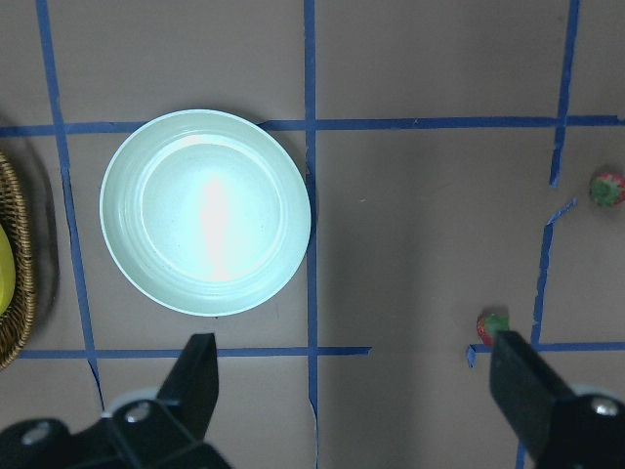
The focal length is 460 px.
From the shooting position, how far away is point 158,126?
413mm

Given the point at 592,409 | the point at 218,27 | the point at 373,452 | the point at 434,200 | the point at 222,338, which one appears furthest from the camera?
the point at 373,452

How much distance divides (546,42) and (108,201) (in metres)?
0.431

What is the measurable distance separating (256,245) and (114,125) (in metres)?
0.175

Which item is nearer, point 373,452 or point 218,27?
point 218,27

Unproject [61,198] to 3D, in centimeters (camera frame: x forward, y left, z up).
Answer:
(44.7, 25.4, 3.3)

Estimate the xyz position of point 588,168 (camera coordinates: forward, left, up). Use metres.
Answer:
(0.446, -0.262, 0.063)

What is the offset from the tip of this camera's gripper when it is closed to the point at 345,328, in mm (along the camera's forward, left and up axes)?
(326, -15, -63)

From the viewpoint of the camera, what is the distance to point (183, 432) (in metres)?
0.087

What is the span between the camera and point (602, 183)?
429 millimetres

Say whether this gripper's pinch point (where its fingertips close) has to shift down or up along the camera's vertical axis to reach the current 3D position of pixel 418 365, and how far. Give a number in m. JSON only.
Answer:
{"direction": "down", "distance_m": 0.106}

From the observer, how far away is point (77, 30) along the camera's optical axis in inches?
16.13

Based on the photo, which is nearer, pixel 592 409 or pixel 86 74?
pixel 592 409

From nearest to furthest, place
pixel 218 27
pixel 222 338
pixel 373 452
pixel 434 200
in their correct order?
pixel 218 27 → pixel 434 200 → pixel 222 338 → pixel 373 452

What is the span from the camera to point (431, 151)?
0.440 meters

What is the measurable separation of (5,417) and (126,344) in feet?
0.563

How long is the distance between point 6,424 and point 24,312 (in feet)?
0.548

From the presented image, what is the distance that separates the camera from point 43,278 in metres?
0.468

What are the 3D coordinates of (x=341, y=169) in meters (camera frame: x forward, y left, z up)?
(0.443, -0.020, 0.061)

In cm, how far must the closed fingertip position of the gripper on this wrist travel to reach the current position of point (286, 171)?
28.9

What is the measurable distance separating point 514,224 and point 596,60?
167 millimetres

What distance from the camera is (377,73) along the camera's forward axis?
0.422 meters

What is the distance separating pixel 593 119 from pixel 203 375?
0.448m

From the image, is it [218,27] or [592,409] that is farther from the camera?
[218,27]

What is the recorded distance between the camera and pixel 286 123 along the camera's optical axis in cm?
43.2

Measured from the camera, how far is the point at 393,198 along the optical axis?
17.76 inches

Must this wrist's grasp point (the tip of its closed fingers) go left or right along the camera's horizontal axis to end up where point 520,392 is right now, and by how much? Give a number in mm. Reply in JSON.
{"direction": "right", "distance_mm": 42}
